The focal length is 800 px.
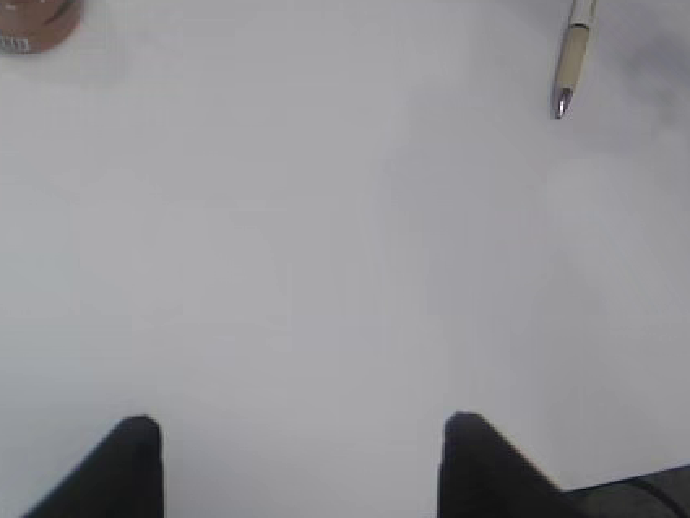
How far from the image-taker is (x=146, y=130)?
38.2 cm

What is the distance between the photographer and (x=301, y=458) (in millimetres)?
379

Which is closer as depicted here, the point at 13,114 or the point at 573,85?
the point at 13,114

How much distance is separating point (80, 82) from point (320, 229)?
0.448ft

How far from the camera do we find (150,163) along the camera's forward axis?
1.247ft

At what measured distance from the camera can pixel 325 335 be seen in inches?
15.48

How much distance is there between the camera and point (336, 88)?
0.418 m

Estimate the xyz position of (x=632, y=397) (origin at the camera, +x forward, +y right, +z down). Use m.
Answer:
(0.443, 0.153, 0.074)

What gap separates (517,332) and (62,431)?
0.233 metres

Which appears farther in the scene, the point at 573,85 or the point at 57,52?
the point at 573,85

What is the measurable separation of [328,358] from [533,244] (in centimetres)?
13.2

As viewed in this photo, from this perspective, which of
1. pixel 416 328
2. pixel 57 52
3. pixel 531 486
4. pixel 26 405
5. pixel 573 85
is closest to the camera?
pixel 531 486

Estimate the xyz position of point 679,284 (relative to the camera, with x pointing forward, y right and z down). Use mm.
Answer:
(465, 186, 15)

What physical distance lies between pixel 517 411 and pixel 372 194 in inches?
5.30

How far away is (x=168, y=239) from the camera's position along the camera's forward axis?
0.376m

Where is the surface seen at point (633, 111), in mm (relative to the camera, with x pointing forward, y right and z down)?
(474, 165, -85)

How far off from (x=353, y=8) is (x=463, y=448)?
35.9cm

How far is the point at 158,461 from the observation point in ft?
0.371

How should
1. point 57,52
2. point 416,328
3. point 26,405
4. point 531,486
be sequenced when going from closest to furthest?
point 531,486 < point 26,405 < point 57,52 < point 416,328

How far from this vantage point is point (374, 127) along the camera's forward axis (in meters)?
0.421

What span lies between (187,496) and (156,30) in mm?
225

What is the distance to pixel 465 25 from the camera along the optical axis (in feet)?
1.470

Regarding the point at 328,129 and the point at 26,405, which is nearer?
the point at 26,405
